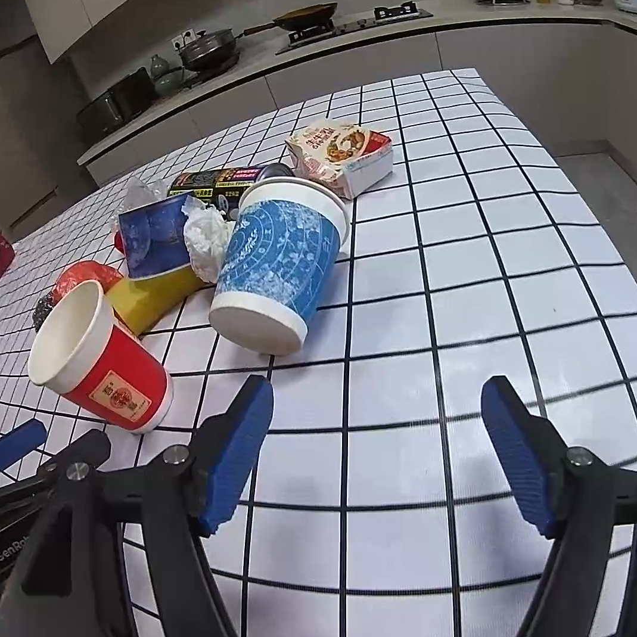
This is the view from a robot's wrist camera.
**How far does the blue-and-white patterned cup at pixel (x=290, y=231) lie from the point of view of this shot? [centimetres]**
18.6 cm or so.

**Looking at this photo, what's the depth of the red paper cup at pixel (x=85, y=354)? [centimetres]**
That's 13.3 cm.

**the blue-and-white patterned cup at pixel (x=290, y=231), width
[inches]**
Close to 2.3 in.

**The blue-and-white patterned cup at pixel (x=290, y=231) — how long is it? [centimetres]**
It comes to about 10.0 cm.

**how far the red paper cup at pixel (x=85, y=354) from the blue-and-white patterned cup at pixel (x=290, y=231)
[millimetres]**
That's roughly 125 mm.

